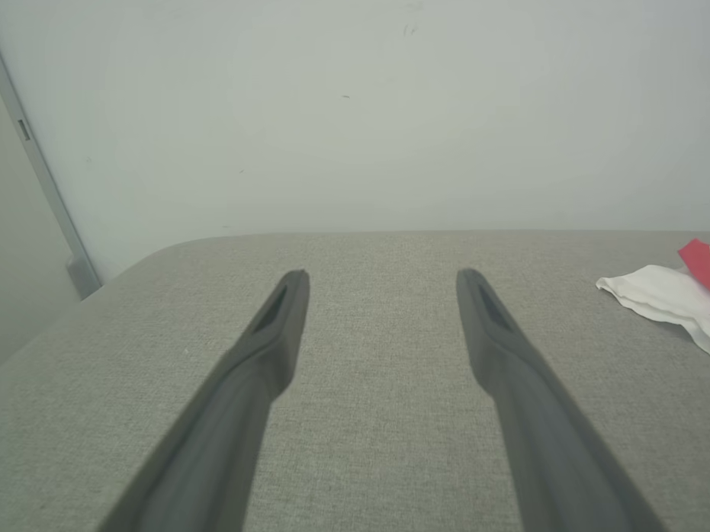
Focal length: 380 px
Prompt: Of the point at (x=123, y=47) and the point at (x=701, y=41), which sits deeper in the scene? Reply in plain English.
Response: The point at (x=123, y=47) lies farther out.

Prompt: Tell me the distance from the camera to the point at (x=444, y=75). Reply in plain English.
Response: It's about 0.565 m away.

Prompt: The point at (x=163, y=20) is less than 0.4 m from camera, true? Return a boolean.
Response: false

